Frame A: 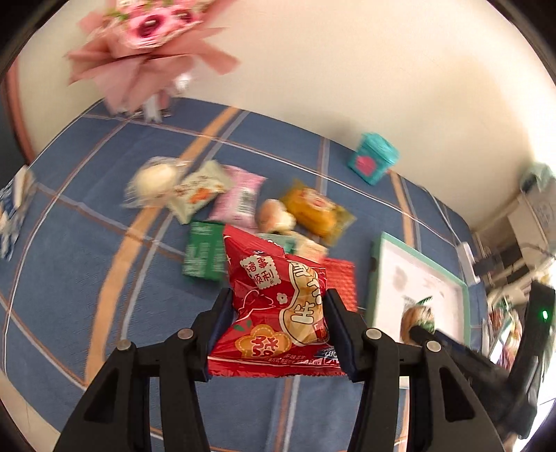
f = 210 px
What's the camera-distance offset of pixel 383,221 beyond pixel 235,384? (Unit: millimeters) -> approx. 184 millimetres
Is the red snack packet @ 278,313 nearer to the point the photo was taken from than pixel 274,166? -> yep
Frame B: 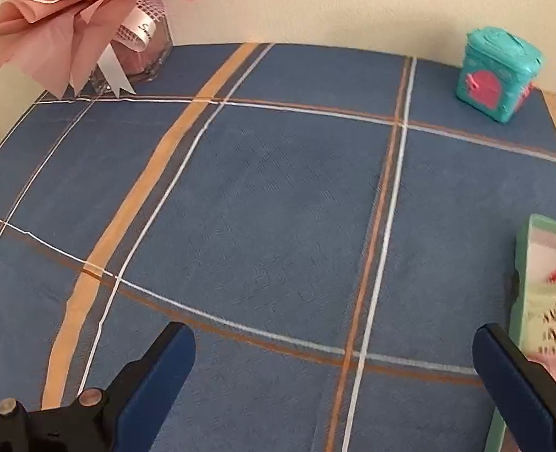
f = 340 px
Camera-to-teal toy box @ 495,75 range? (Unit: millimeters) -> approx. 271 millimetres
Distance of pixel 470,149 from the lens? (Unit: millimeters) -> approx. 285 millimetres
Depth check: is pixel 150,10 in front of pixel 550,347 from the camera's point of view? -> nope
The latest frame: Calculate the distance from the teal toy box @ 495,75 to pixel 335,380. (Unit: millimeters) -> approx. 326 millimetres
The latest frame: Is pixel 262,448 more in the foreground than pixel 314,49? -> yep
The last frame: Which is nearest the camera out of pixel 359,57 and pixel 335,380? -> pixel 335,380
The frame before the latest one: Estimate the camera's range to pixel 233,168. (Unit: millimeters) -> approx. 298 millimetres
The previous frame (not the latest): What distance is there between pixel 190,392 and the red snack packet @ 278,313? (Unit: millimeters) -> approx. 55 millimetres
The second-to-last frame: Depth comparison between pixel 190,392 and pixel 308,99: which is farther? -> pixel 308,99
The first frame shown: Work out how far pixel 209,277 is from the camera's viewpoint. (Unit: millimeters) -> approx. 214 millimetres
